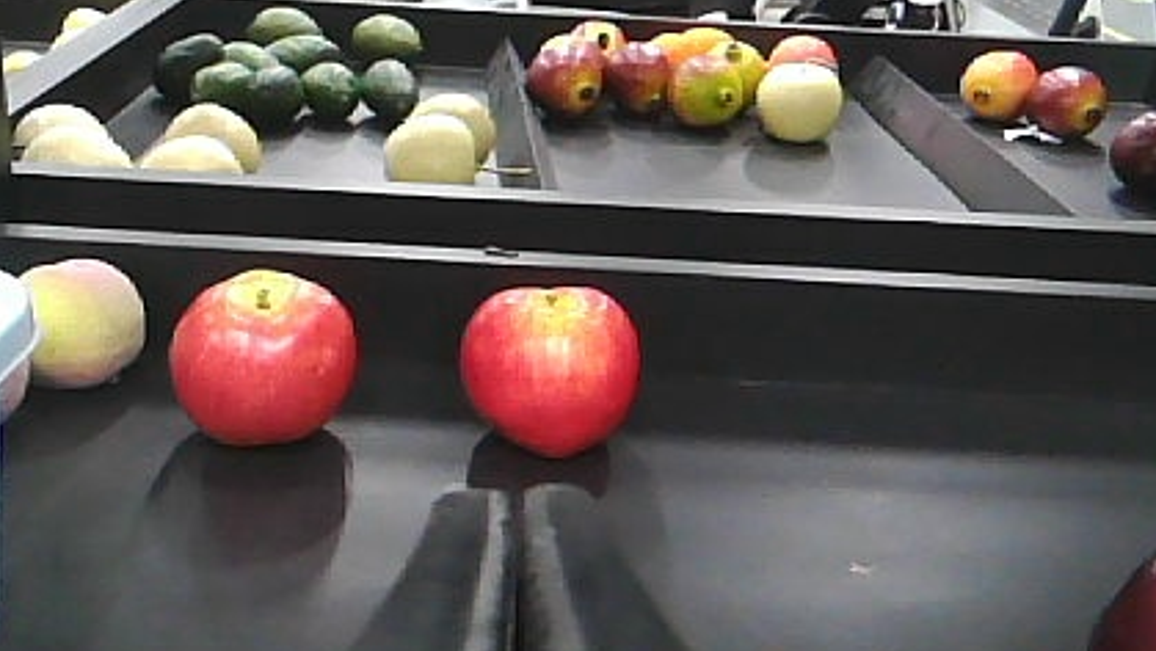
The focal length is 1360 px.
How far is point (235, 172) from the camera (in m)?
1.022
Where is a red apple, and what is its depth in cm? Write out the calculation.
Position in the image: (553, 354)
Endpoints: (462, 372), (638, 372)
Span in pixels = 638 - 462 = 176 px
Actual span: about 9.5 cm
Distance from the camera = focal length * actual span / span in pixels = 1360 * 9.5 / 176 = 73.4 cm
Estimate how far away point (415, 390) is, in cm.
81.7
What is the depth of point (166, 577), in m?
0.622
